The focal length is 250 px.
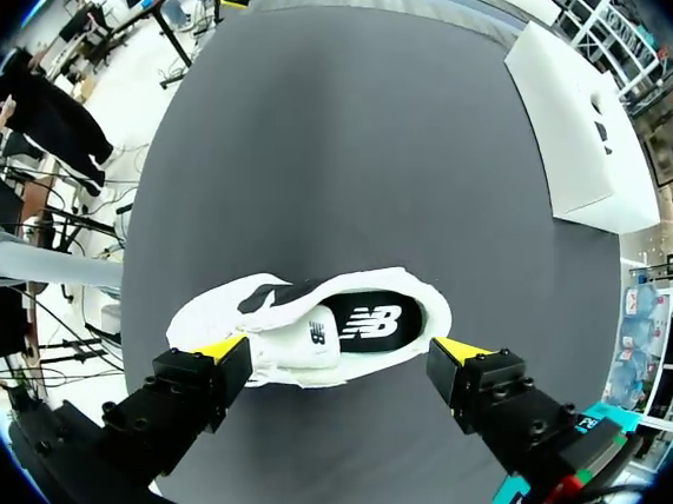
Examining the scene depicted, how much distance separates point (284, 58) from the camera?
330 mm

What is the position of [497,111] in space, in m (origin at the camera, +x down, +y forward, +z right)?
(-0.244, 0.310, 0.279)

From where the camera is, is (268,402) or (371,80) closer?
(268,402)

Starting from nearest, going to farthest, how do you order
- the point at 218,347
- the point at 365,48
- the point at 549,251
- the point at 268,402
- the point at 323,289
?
the point at 218,347, the point at 323,289, the point at 268,402, the point at 549,251, the point at 365,48

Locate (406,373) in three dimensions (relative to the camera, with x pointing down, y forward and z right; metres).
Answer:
(0.145, 0.261, 0.082)

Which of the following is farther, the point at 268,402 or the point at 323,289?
the point at 268,402

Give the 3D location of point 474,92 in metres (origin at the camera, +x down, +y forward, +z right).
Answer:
(-0.278, 0.315, 0.239)

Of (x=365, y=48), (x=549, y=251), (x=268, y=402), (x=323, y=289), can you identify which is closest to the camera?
(x=323, y=289)

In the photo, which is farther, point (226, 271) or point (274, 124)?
point (274, 124)

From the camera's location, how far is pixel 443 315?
0.175 m

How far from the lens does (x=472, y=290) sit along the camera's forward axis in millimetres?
274

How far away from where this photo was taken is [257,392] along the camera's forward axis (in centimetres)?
25.9

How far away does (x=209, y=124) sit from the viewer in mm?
313

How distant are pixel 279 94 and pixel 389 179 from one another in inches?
8.49

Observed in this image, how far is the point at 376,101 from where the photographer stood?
1.021 feet

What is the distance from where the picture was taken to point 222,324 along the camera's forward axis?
19.7cm

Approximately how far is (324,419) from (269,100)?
1.472 feet

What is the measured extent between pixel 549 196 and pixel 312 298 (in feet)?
1.319

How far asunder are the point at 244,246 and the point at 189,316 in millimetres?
107

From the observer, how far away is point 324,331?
0.192 metres

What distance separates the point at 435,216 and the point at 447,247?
0.042m

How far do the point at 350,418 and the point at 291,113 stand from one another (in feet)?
1.358

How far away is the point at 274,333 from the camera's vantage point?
18.8 centimetres
